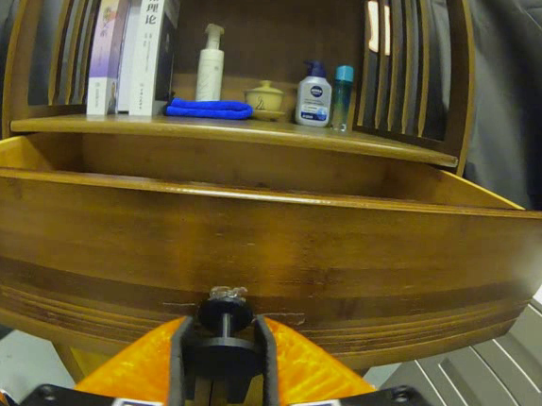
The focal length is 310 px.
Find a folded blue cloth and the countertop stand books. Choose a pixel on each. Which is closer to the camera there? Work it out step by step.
Folded blue cloth: pixel (208, 109), depth ≈ 44.8 cm
Countertop stand books: pixel (143, 52), depth ≈ 38.1 cm
Depths: 38.1 < 44.8
Closer to the camera: countertop stand books
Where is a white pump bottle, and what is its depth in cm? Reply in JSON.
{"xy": [211, 67], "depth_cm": 47.9}
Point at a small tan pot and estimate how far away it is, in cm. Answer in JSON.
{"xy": [267, 100], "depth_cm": 50.8}
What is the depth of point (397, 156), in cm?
29.4
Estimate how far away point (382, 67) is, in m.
0.469
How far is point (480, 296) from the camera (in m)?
0.159
